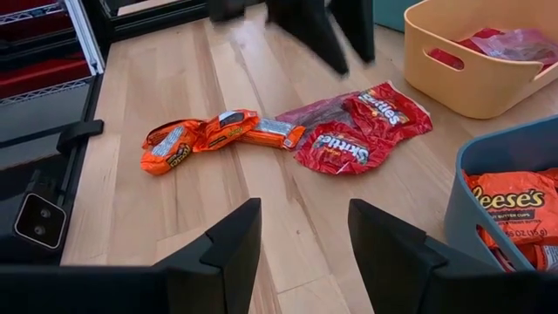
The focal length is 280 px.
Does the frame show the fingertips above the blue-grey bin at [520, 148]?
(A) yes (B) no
B
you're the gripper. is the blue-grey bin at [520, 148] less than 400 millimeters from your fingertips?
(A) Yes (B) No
A
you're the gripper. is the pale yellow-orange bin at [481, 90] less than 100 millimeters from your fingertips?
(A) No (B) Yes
A
